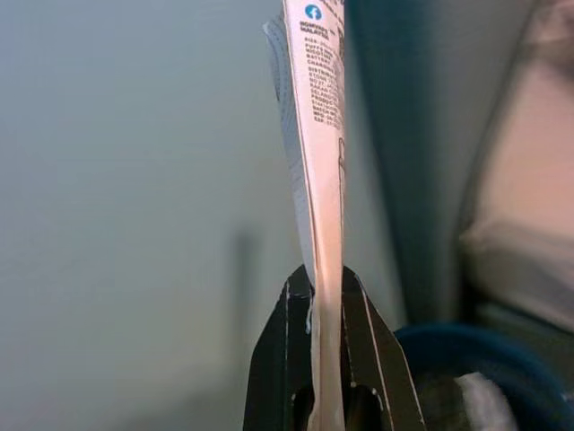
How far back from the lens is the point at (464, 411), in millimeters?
Roughly 541 mm from the viewpoint.

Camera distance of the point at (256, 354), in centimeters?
Approximately 7.4 cm.

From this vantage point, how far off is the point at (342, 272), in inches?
That's 3.0 in.

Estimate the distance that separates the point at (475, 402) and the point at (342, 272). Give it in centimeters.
That's roughly 60.1 cm.

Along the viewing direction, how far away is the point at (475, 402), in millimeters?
Estimated at 545 mm.

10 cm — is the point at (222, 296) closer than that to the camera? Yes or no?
No.

